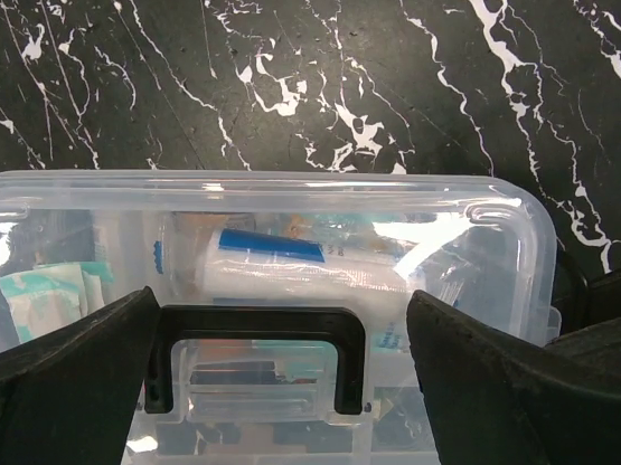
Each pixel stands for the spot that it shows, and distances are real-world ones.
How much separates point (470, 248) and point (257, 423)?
10.2 centimetres

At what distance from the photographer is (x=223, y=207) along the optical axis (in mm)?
146

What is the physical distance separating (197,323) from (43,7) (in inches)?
8.69

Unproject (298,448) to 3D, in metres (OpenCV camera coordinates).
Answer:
(-0.005, 0.085, 0.169)

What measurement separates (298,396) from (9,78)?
246 mm

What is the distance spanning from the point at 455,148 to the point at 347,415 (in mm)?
186

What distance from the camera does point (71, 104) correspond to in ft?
0.834

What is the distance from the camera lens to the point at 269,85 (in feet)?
0.866

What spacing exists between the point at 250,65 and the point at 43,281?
0.557 feet

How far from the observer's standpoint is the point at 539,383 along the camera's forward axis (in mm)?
74

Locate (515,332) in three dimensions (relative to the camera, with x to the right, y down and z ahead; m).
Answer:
(0.075, 0.037, 0.164)

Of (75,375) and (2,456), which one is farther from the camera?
(75,375)

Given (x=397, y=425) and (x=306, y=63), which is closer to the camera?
(x=397, y=425)

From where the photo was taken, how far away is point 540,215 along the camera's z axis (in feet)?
0.509

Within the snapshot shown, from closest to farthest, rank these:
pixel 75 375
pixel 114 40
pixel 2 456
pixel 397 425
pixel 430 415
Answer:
pixel 2 456, pixel 75 375, pixel 430 415, pixel 397 425, pixel 114 40

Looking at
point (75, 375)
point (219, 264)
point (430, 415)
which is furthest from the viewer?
point (219, 264)

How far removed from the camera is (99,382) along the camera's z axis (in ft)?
0.335

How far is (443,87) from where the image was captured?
275 mm

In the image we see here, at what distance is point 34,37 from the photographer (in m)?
0.246

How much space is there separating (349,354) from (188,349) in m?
0.057

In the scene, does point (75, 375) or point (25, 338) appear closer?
point (75, 375)

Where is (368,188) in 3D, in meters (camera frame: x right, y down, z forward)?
(0.020, -0.015, 0.152)

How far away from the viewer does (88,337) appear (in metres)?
0.097
